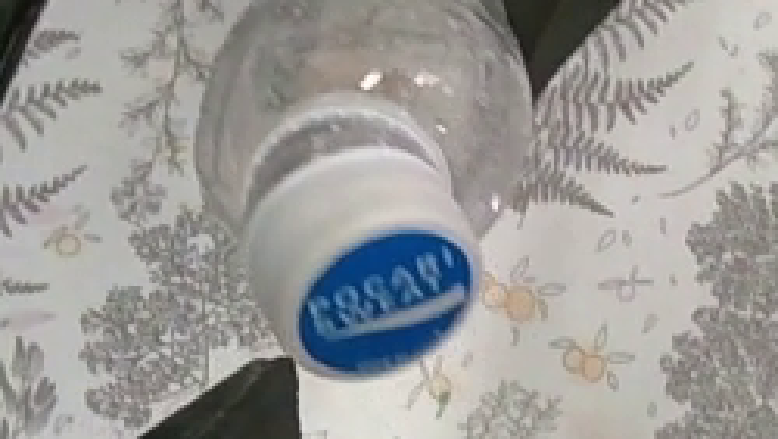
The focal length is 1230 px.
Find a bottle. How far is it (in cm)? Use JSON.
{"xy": [365, 132], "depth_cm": 16.8}
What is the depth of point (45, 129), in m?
0.425
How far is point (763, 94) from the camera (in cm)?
49.0
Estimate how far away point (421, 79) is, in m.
0.200
